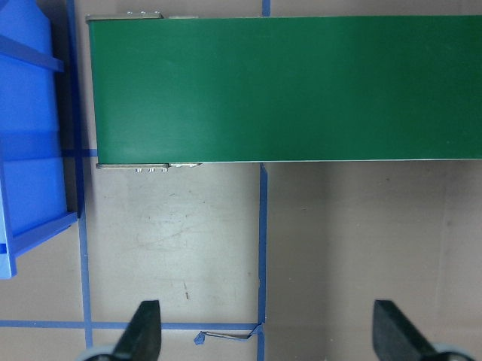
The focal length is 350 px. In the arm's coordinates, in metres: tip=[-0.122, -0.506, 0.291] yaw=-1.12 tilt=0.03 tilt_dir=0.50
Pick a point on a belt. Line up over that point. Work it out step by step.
Belt: at (286, 83)
Spot straight below the gripper: (254, 205)
Error right in the image ≈ 0.036 m
Error up in the image ≈ 0.143 m
Image right, in the arm's axes = (cos(yaw), sin(yaw)) = (cos(-1.12), sin(-1.12)) = (0.436, -0.900)
Image up, in the arm's axes = (-sin(yaw), cos(yaw)) = (0.900, 0.436)
Move = error right · image right + error up · image up = 0.036 · (0.436, -0.900) + 0.143 · (0.900, 0.436) = (0.144, 0.030) m
New position = tip + move = (-0.122, -0.506) + (0.144, 0.030) = (0.022, -0.476) m
Distance to move = √(0.144² + 0.030²) = 0.147 m
Lined up to begin with (within 0.02 m)? 0.147 ≥ 0.02, so no
